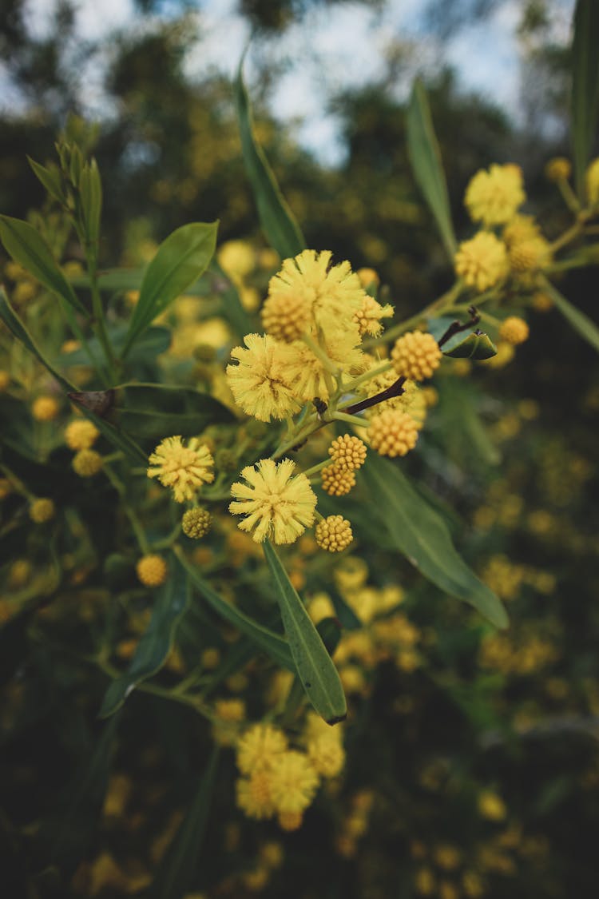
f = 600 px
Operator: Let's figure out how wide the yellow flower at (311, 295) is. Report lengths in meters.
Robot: 0.014 m
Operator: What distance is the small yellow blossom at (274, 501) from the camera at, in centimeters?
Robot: 9.0 cm
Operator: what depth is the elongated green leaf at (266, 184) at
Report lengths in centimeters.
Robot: 12.5 cm
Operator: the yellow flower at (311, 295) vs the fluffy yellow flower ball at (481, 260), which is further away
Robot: The fluffy yellow flower ball
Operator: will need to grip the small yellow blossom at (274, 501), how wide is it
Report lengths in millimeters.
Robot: 13 mm
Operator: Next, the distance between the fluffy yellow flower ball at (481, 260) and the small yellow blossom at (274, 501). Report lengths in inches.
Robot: 2.7 in
